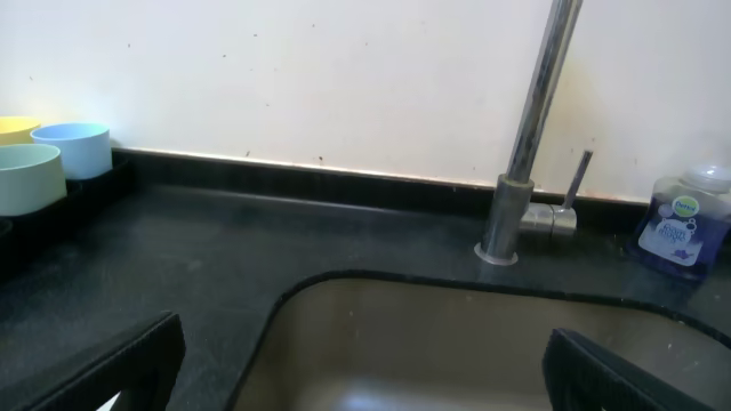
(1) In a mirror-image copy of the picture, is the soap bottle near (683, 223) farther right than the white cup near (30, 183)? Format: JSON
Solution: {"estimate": "no"}
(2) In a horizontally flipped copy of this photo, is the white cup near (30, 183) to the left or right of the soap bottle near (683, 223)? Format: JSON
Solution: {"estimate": "right"}
